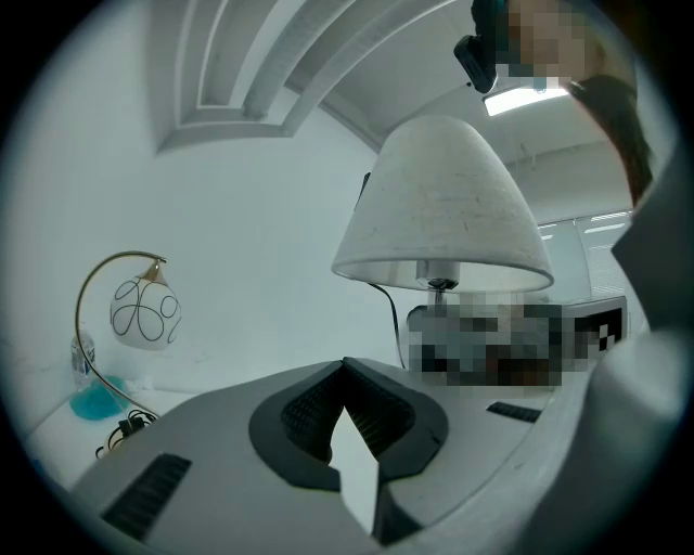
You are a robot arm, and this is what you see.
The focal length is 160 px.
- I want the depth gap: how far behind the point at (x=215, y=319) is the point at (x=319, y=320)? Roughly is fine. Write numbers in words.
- two hundred fifty-three millimetres
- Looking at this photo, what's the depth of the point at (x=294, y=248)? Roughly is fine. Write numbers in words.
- six hundred fifty-one millimetres
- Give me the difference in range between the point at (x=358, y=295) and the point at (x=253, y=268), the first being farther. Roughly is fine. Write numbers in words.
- three hundred twenty-one millimetres
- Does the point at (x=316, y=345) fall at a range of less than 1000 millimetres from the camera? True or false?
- true
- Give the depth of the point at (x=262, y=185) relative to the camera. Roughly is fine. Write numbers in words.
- five hundred eighty-two millimetres
